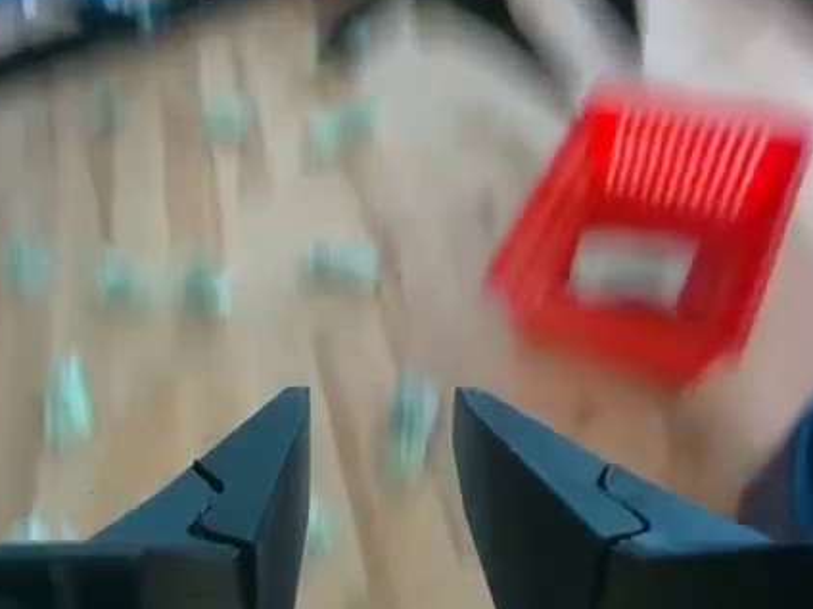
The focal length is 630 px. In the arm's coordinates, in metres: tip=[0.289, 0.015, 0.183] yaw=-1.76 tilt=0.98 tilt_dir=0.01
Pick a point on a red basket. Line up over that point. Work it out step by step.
Red basket: at (673, 175)
Where the gripper would land: (492, 604)
Gap right in the image ~ 0.136 m
Gap up in the image ~ 0.222 m
Image right, in the arm's axes = (cos(yaw), sin(yaw)) = (cos(-1.76), sin(-1.76)) = (-0.188, -0.982)
Image up, in the arm's axes = (-sin(yaw), cos(yaw)) = (0.982, -0.188)
Move = gap right * image right + gap up * image up = 0.136 * (-0.188, -0.982) + 0.222 * (0.982, -0.188) = (0.192, -0.175) m
Goal = tip + move = (0.289, 0.015) + (0.192, -0.175) = (0.481, -0.160) m
Distance to move = sqrt(0.192**2 + (-0.175)**2) = 0.260 m
Already lined up (within 0.02 m)? 0.260 >= 0.02, so no
